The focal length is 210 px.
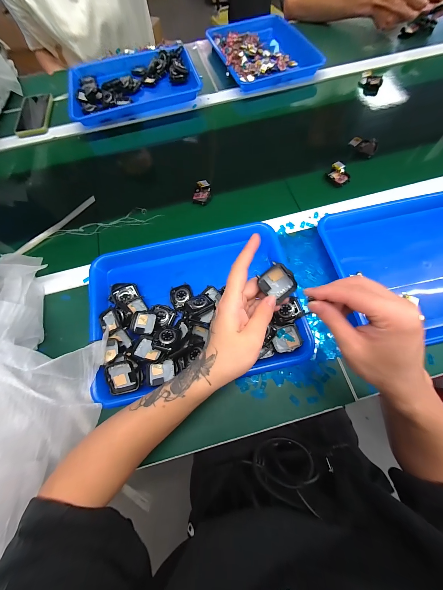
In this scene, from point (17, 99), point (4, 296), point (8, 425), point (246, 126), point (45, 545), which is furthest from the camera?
point (246, 126)

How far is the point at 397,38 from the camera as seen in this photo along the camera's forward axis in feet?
2.006

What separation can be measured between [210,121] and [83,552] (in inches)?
32.82

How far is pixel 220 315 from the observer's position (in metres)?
0.216

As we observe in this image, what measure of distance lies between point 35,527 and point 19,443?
101 millimetres

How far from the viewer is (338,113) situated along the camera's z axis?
2.884 feet

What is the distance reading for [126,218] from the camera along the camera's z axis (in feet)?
1.436

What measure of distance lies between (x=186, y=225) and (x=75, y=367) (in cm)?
35.3

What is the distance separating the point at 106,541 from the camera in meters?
0.221

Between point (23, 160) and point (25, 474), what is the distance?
77.4 cm

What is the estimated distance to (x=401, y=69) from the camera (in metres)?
0.648

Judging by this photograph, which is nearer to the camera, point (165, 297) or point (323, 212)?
point (165, 297)

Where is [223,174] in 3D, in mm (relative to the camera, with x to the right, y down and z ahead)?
(8, -553, 961)

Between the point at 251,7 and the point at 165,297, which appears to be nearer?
the point at 165,297

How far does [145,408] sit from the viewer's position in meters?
0.223

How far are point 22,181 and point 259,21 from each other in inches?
34.42

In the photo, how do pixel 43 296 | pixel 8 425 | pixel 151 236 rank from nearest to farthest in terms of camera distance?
pixel 8 425, pixel 43 296, pixel 151 236

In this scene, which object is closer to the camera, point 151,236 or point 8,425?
point 8,425

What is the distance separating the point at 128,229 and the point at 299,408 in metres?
0.453

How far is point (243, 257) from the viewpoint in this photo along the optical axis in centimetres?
22.0

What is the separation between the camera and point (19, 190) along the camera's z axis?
2.023 ft

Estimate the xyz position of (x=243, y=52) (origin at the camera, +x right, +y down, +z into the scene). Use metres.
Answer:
(0.062, -0.696, 0.599)

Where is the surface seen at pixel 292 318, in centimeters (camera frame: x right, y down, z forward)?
(11.0, 3.7, 32.1)
